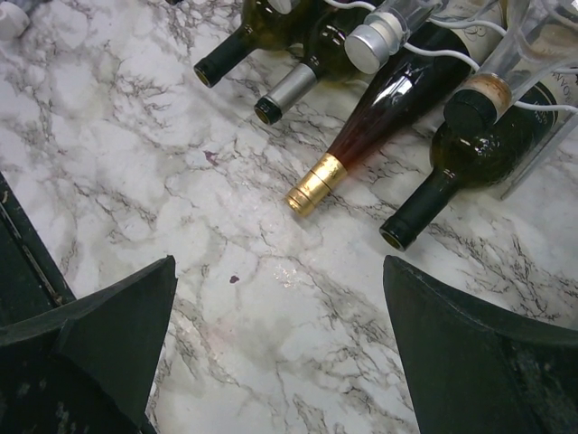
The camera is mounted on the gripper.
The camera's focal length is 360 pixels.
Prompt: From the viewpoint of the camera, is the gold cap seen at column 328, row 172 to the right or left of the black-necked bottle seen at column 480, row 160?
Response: left

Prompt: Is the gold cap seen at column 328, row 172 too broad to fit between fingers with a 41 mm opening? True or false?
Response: false

